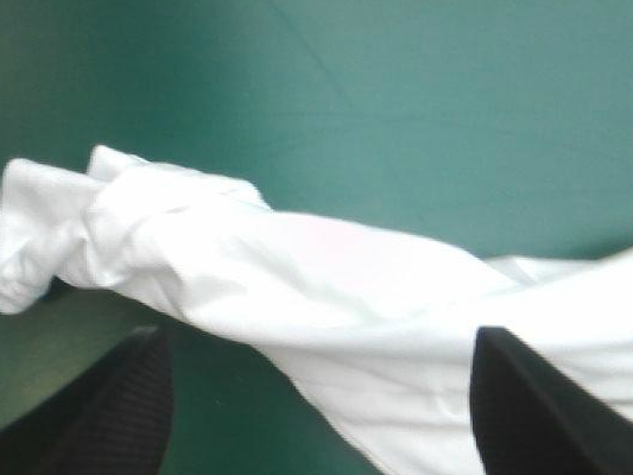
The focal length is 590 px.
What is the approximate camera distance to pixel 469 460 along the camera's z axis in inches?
9.84

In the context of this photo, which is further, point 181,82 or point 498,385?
point 181,82

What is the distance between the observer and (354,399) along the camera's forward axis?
0.246 m

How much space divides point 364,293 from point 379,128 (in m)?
0.078

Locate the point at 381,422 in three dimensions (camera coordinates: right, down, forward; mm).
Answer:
(27, 76, 246)

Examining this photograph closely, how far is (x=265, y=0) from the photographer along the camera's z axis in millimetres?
271

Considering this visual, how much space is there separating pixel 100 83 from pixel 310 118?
97 millimetres

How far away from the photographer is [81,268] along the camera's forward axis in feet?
0.811

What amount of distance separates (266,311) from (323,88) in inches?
4.20

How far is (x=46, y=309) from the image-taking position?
26.1 cm

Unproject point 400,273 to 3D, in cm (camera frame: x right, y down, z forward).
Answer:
(3.6, 1.5, 25.0)

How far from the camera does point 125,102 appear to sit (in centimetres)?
26.7

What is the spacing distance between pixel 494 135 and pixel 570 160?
0.119 feet

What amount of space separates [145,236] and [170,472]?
10.4 cm

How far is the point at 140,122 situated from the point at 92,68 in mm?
34

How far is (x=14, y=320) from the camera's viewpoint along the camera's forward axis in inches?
10.26

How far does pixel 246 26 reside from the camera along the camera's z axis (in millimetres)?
271

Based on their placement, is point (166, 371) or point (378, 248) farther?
point (378, 248)

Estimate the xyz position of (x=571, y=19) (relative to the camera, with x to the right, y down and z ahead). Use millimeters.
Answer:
(120, -103, 274)

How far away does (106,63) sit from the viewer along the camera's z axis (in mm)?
269

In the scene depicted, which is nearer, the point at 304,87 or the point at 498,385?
the point at 498,385
